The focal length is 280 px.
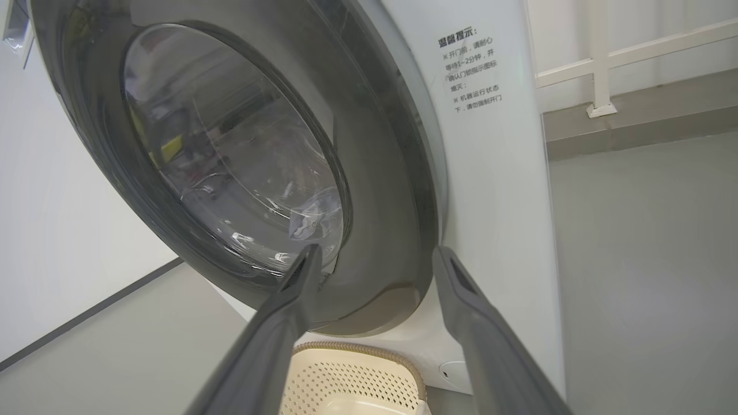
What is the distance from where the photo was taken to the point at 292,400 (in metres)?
0.482

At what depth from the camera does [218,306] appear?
3.140 ft

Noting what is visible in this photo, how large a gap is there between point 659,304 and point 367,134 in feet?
1.846

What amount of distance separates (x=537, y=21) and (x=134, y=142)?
0.984m

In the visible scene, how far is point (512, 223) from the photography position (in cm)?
21.5

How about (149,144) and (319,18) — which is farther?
(149,144)

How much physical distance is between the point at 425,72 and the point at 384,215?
10.0 centimetres

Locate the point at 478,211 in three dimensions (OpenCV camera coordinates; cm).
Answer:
(8.6, 0.3, 22.1)

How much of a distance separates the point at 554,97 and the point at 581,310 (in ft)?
2.327

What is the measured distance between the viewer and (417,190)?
0.606 ft

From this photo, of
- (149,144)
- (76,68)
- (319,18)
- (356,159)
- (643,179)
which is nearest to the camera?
(319,18)

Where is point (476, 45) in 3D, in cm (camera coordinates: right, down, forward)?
(6.2, -9.3, 15.8)

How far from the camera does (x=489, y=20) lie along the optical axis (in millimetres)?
150

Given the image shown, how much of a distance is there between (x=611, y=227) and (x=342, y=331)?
0.600 m

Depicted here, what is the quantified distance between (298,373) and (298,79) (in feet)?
1.642

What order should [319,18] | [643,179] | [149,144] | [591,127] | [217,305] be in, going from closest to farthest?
[319,18] → [149,144] → [643,179] → [591,127] → [217,305]

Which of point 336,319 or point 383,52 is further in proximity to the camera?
point 336,319

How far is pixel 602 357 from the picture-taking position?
1.317 feet

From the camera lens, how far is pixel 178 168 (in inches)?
15.00

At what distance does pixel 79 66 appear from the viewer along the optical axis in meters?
0.266

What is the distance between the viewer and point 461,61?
16.6 cm

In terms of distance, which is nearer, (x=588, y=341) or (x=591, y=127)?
(x=588, y=341)

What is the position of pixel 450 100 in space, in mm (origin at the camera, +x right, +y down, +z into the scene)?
(52, -69, 181)
